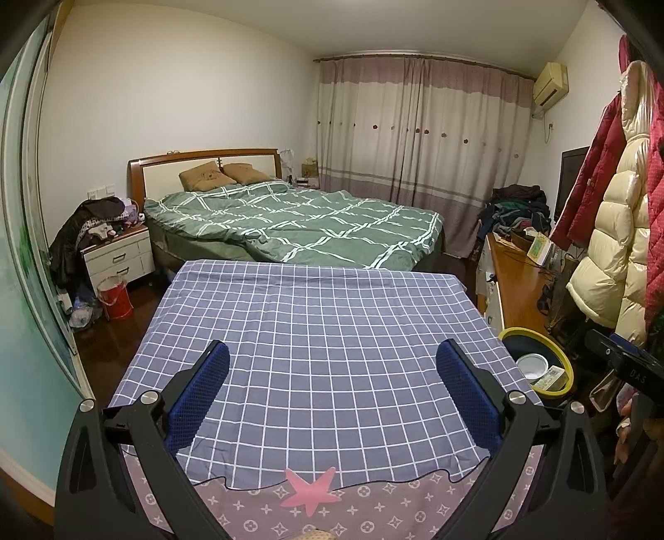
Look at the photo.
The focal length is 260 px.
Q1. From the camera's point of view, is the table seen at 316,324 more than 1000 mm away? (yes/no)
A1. no

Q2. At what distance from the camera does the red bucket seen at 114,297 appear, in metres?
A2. 1.273

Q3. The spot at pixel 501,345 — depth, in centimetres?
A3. 38.6

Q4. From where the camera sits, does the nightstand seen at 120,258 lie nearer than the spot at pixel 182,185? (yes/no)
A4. yes

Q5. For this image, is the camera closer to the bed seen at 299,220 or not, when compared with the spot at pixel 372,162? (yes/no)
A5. yes

